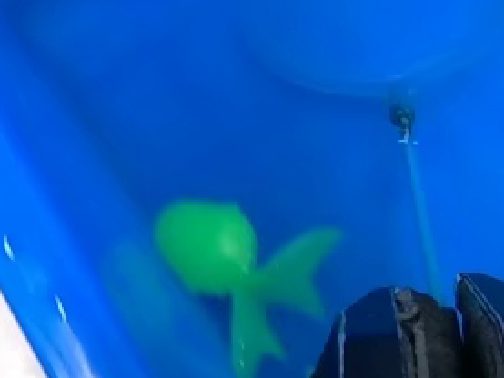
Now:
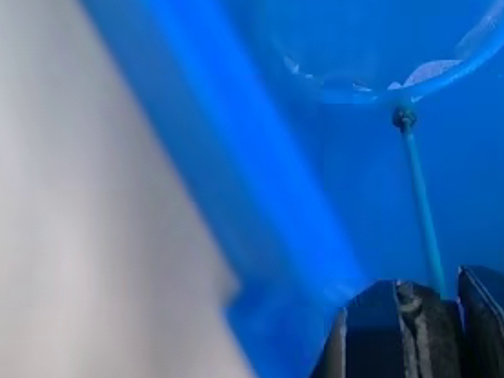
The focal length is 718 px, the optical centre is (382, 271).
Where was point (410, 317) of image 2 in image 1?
on the gripper
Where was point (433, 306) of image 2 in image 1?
on the gripper
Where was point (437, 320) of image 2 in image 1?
on the gripper
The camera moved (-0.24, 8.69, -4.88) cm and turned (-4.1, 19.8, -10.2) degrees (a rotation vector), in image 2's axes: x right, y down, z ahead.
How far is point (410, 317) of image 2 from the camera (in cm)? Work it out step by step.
Match in image 1: it moves with the camera, so can't triangulate
Depth ≈ 7.8 cm
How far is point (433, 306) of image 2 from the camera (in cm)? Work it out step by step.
Match in image 1: it moves with the camera, so can't triangulate
Depth ≈ 8.3 cm
